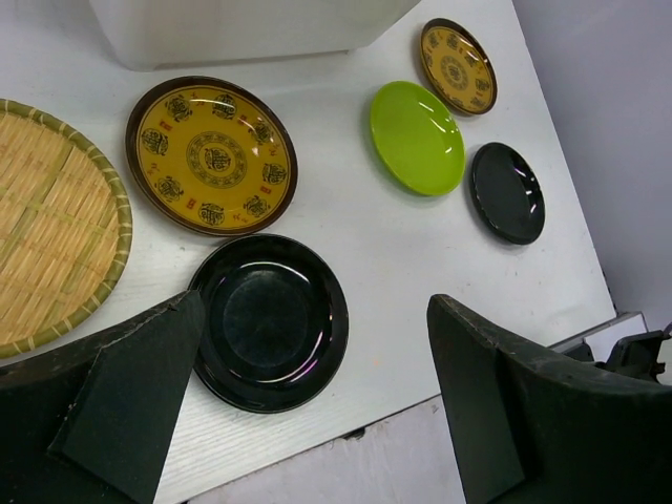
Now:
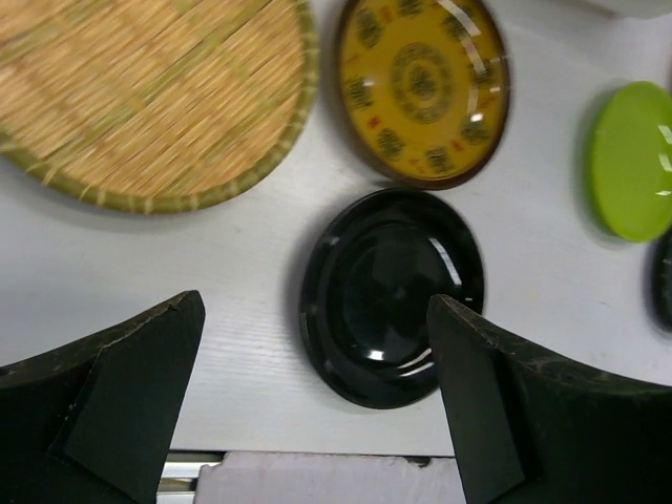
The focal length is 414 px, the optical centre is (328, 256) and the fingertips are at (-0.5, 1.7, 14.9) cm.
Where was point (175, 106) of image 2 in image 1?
[25, 263]
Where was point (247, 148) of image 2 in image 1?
[95, 267]
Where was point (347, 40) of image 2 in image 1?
[141, 157]
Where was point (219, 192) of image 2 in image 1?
[86, 308]
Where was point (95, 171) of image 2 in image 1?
out of view
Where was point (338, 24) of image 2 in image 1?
[127, 151]
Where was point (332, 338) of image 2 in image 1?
[231, 373]
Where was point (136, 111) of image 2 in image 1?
out of view
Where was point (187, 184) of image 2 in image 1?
[57, 313]
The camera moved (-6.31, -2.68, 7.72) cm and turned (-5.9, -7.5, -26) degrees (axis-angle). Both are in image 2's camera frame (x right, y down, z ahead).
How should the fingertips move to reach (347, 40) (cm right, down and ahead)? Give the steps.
Match in image 1: (141, 157)
Lens distortion: small
With the camera's turn undone = (141, 157) rotated by (5.9, 7.5, 26) degrees = (266, 56)
Disparity in x = 266 - 347 = -81 px
Pixels from centre = 266 - 328 = -62 px
Depth = (focal length × move right - pixels from centre × move ahead) / disparity = (414 × (-6.31) - (-62) × 7.72) / (-81) = (-2612.34 - (-478.64)) / (-81) = -2133.7 / (-81) = 26.3 cm
Right of the camera = (x - centre x) × depth / focal length = (347 - 328) × 26.3 / 414 = 1.2 cm
Down from the camera = (y - centre y) × depth / focal length = (40 - 256) × 26.3 / 414 = -13.7 cm
From the fingertips = (right, down, depth) - fingertips = (1.2, -13.7, 26.3) - (-0.5, 1.7, 14.9) = (1.7, -15.4, 11.4) cm
Would the fingertips close on that exact spot? no
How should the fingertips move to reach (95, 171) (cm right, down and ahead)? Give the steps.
Match in image 1: out of view, so can't triangulate
Estimated depth ≈ 19.6 cm
Right of the camera ≈ -11.2 cm
Down from the camera ≈ -4.0 cm
From the fingertips = (right, down, depth) - fingertips = (-11.2, -4.0, 19.6) - (-0.5, 1.7, 14.9) = (-10.7, -5.7, 4.7) cm
Would the fingertips close on that exact spot? no
